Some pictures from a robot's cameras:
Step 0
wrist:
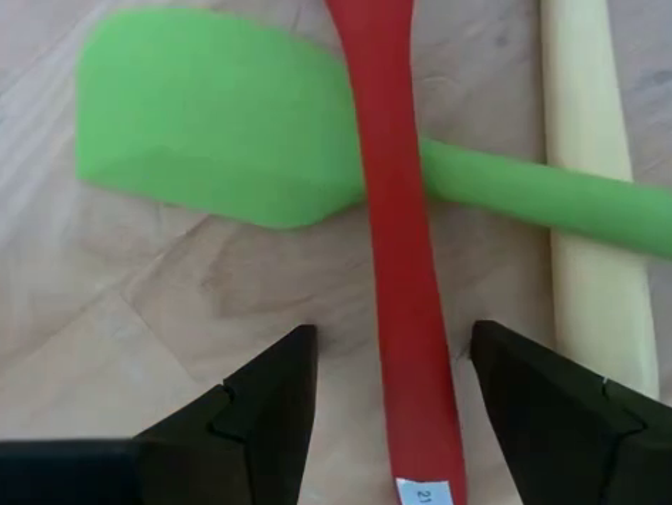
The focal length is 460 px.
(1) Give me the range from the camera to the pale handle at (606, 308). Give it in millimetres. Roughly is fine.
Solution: 82 mm.
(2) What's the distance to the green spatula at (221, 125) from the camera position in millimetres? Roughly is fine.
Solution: 91 mm.
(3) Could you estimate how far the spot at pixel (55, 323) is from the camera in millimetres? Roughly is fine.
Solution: 110 mm.
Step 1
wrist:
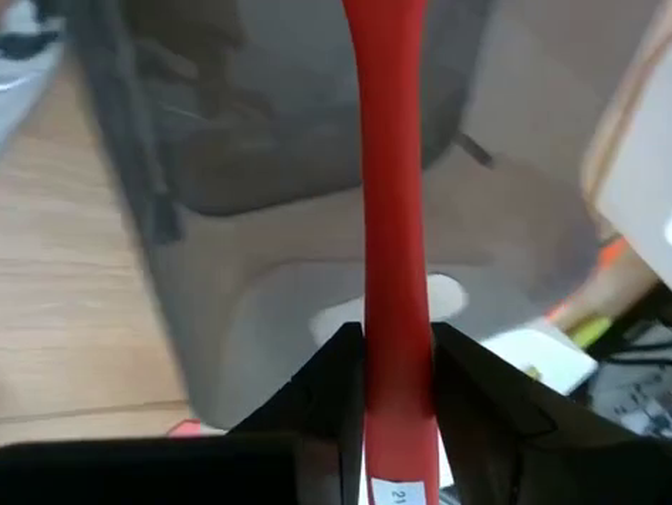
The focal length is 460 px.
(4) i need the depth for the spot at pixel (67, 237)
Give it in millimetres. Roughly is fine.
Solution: 159 mm.
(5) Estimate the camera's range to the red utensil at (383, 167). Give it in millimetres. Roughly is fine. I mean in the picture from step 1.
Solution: 91 mm.
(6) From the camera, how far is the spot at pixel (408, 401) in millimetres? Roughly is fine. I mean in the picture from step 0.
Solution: 92 mm.
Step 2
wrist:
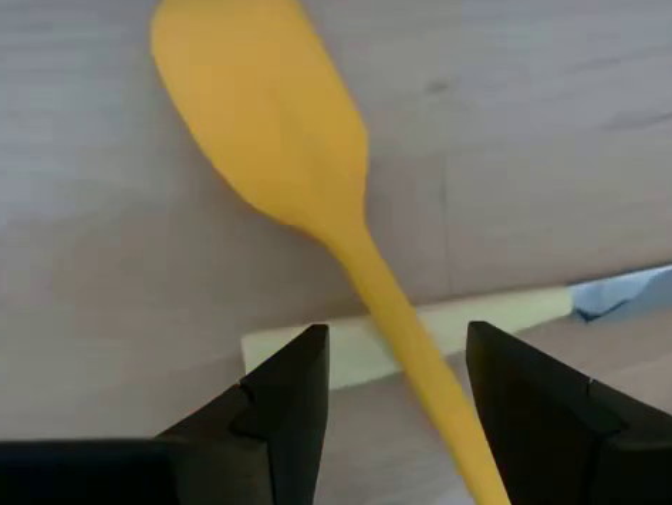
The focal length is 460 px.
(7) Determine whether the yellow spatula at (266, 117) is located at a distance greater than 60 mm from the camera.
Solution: Yes.
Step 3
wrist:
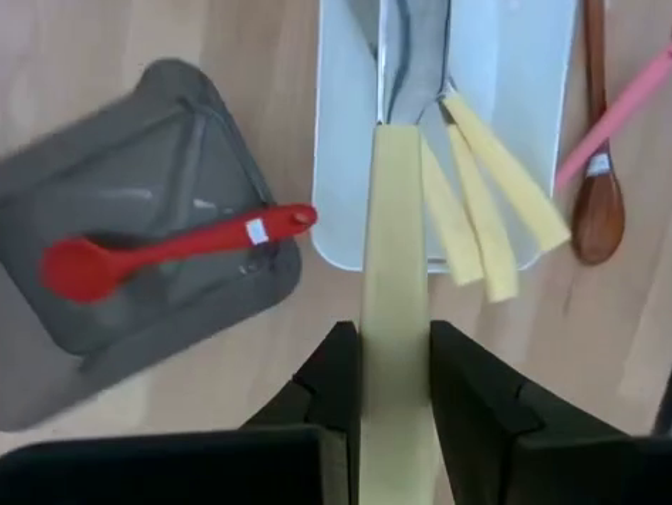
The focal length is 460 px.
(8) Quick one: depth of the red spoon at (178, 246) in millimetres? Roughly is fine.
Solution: 264 mm.
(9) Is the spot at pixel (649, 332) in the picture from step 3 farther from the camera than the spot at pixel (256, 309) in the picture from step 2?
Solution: Yes.
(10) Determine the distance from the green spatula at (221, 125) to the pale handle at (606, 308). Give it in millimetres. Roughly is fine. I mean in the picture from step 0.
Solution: 81 mm.
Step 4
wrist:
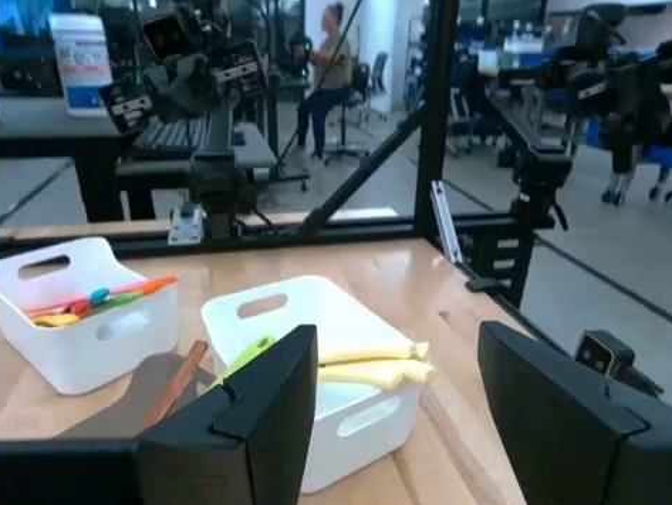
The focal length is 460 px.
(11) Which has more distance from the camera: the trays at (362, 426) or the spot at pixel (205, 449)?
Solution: The trays at (362, 426).
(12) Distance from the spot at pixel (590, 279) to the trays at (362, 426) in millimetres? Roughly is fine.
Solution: 2721 mm.
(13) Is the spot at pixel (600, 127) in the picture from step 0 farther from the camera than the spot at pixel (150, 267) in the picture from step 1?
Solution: No.
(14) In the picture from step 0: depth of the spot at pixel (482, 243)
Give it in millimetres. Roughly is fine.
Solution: 94 mm.
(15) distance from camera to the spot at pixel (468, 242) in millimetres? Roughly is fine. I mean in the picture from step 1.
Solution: 186 mm.
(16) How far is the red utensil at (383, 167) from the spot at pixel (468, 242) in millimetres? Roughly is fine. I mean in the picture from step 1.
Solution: 106 mm.
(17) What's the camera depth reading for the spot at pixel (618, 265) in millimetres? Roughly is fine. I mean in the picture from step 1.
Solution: 405 mm.
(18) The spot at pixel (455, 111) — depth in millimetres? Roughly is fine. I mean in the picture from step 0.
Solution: 89 mm.
